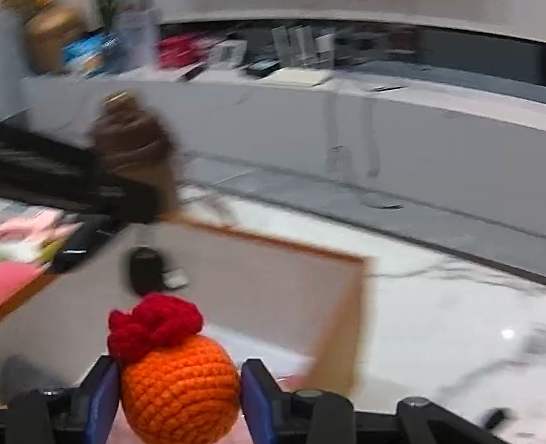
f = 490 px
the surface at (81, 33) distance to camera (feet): 7.2
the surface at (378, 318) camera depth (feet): 1.5
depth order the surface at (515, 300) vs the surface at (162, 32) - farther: surface at (162, 32)
